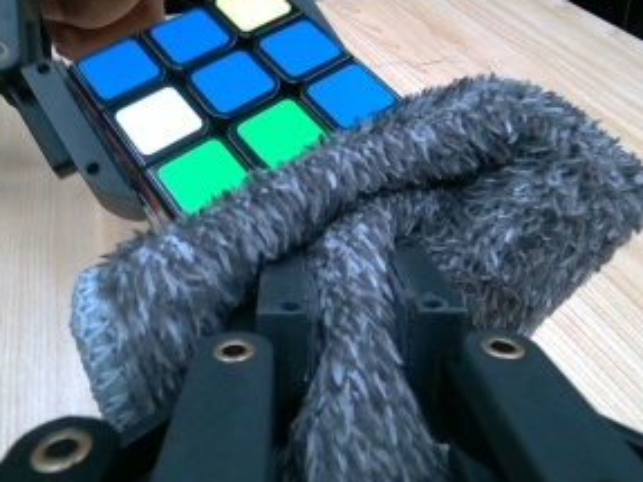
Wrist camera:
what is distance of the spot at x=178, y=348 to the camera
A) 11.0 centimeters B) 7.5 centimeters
B
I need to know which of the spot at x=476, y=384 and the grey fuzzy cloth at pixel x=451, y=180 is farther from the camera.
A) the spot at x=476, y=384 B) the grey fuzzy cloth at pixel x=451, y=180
B
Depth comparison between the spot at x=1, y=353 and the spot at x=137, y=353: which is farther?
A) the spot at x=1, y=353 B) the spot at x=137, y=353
A
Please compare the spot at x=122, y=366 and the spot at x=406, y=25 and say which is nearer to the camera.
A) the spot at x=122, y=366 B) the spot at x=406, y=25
A
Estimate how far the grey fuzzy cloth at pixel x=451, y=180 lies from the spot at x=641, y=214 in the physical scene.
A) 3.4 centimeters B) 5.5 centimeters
A
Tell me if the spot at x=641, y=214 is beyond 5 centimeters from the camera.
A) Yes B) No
A
